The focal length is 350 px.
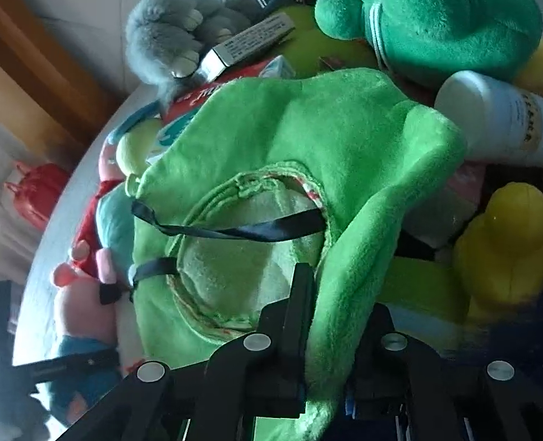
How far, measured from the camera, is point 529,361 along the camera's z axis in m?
0.10

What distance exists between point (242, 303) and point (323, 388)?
8.3cm

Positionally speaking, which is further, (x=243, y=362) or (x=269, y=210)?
(x=269, y=210)

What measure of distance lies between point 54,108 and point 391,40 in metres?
0.97

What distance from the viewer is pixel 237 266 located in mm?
160

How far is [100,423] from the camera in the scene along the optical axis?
57mm

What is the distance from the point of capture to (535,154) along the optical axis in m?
0.15

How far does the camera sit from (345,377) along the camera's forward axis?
81mm

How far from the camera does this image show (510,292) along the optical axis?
0.12m

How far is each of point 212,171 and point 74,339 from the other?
0.25 metres

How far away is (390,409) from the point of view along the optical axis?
69mm

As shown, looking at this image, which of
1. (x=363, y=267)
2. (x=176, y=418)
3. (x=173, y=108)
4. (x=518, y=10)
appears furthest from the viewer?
(x=173, y=108)

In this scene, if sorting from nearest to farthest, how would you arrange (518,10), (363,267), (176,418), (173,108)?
1. (176,418)
2. (363,267)
3. (518,10)
4. (173,108)

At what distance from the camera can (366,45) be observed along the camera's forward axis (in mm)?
227

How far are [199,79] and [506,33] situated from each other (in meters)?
0.22

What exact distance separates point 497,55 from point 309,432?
0.19 meters

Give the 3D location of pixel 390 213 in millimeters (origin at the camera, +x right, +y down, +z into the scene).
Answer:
(35, -2, 98)

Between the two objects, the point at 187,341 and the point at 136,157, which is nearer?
the point at 187,341

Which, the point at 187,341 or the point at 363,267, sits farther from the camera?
the point at 187,341

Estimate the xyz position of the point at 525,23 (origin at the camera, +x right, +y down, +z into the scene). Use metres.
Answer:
(0.130, -0.102, 0.122)

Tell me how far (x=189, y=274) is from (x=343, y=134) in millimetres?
100

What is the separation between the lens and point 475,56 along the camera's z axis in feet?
0.46

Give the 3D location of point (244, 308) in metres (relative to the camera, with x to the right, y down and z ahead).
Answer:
(-0.013, 0.041, 0.158)
